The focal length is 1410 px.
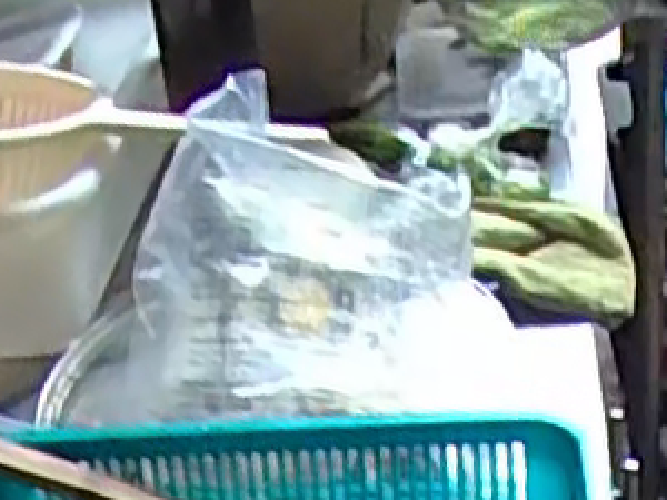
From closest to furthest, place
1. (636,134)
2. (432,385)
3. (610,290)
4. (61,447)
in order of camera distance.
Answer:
1. (61,447)
2. (432,385)
3. (610,290)
4. (636,134)

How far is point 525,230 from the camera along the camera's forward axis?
0.951 m

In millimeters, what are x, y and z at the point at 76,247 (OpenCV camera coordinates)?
(-161, -1, 886)

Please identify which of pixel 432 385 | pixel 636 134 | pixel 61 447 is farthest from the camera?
pixel 636 134

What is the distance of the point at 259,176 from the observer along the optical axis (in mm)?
743

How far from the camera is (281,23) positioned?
106.2cm

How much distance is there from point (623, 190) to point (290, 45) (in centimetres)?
68.0

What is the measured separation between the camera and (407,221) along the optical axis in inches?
29.16

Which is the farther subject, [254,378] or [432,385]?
[432,385]

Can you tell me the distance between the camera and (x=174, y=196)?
74.9cm

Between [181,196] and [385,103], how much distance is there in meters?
0.449

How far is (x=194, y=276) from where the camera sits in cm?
74.7

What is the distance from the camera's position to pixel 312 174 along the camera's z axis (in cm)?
73.0

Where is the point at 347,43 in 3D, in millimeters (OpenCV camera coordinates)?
(11, -158, 1098)

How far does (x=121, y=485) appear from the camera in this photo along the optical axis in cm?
65.0

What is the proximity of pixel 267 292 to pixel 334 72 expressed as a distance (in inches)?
15.19

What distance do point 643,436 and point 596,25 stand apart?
2.690 feet

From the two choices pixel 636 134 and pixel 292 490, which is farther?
pixel 636 134

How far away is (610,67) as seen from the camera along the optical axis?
182.4cm

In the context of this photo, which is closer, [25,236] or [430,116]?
[25,236]

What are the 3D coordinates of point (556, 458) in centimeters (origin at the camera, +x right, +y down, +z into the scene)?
(10.4, 9.7, 64.7)

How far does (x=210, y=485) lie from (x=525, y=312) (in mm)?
276

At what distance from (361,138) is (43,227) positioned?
276 millimetres
